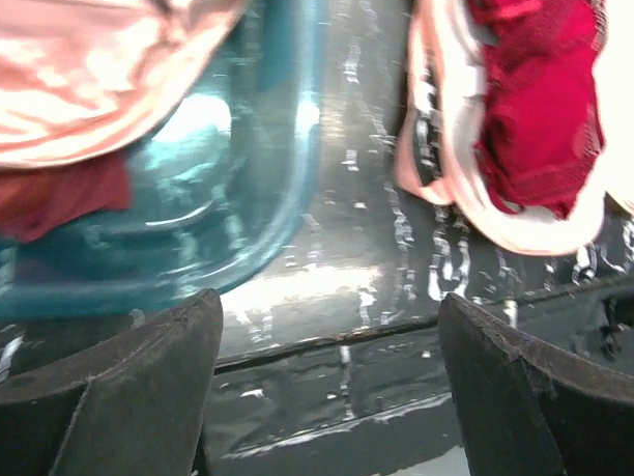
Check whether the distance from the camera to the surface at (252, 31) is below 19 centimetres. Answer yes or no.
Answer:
no
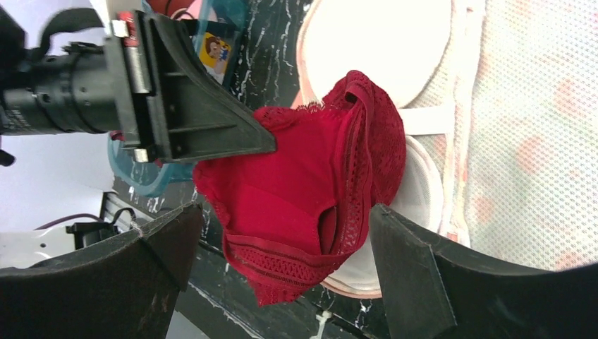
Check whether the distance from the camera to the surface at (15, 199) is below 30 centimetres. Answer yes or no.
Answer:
no
